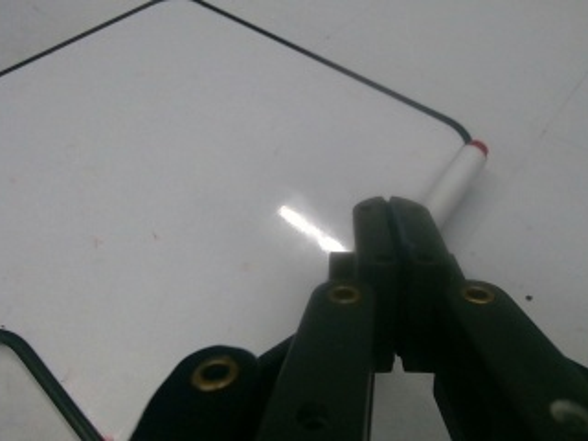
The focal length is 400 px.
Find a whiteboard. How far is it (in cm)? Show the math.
Location: (193, 157)
Edge pixels: (18, 333), (281, 46)
Apparent span = √((281 - 18)² + (333 - 46)²) = 389 px
Real span ≈ 15.8 cm
Distance from the camera = focal length × real span / apparent span = 400 × 15.8 / 389 = 16.2 cm
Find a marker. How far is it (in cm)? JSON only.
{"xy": [458, 180], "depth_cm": 13.8}
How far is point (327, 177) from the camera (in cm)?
15.0
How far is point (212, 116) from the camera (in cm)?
17.1
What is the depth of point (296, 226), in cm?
13.7
